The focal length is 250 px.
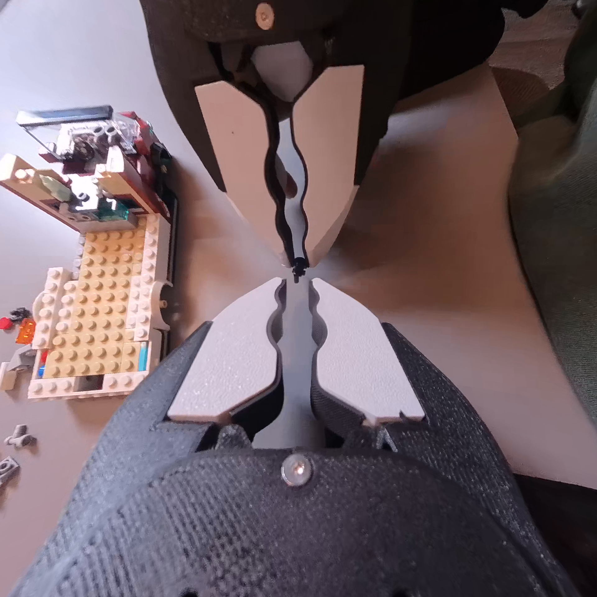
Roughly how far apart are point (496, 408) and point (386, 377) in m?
0.119

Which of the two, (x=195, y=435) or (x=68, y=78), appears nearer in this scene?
(x=195, y=435)

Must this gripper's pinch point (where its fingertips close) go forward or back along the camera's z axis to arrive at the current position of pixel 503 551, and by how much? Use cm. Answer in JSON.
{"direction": "back", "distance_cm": 10.4}

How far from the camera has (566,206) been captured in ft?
0.471

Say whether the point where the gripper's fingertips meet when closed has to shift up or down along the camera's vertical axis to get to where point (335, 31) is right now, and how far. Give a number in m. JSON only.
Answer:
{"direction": "up", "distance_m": 0.083}

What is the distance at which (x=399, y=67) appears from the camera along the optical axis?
87 mm

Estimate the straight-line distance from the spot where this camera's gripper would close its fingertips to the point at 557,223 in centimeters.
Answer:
15.7

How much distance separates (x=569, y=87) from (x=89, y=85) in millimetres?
399

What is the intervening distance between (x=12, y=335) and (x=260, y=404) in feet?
0.651

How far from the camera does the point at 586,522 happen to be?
4.45 inches

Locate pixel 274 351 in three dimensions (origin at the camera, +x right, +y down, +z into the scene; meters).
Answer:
(-0.008, 0.017, 0.082)

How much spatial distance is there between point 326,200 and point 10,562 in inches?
9.61

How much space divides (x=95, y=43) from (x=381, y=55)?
313 millimetres

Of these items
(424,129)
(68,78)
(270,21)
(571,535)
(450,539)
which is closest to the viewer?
(450,539)

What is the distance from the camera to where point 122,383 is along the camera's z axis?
13.3cm

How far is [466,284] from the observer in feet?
0.542

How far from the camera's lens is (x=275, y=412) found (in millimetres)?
76

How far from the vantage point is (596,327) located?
0.130m

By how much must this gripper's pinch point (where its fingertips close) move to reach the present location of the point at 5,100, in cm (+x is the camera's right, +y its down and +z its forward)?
(-25.8, -16.5, 7.6)

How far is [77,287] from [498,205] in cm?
28.5

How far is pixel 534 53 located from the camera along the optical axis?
1205mm

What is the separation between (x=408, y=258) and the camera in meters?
0.171

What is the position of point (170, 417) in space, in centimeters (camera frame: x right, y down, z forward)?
(-3.2, 3.0, 6.3)

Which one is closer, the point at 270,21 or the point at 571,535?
the point at 270,21

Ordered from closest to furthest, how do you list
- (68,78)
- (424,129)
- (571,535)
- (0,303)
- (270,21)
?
(270,21)
(571,535)
(0,303)
(424,129)
(68,78)

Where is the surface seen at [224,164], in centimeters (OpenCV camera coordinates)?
(-3.4, -6.1, 11.5)
